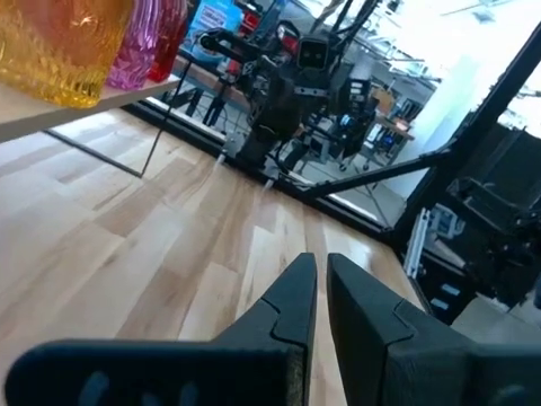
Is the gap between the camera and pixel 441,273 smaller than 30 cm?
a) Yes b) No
b)
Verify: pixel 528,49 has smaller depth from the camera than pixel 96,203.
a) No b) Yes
a)
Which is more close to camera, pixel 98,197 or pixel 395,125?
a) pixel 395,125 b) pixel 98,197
b)
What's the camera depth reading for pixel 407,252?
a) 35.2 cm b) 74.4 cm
b)
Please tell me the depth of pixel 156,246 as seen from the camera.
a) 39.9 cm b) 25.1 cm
a)
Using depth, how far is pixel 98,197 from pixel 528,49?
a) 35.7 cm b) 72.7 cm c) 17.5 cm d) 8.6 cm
b)
